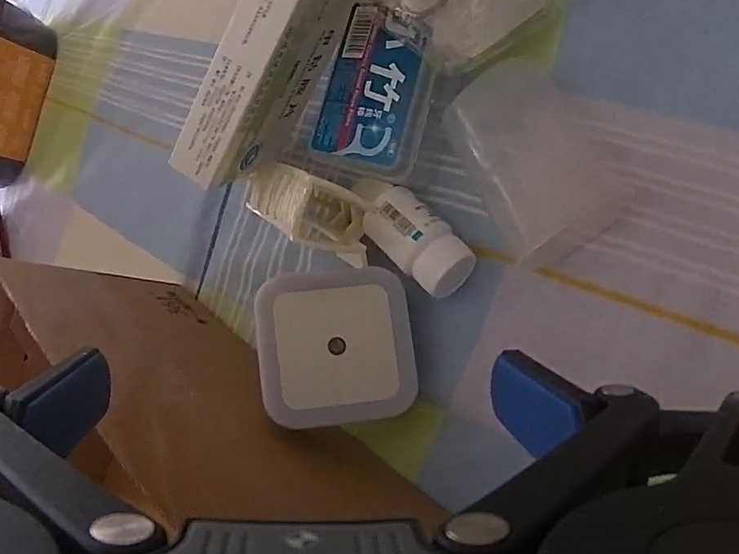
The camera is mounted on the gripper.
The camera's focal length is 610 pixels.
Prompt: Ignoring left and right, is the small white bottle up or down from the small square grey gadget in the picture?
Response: Up.

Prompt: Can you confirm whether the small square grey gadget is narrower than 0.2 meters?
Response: Yes.

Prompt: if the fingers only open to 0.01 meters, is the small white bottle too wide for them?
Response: Yes.

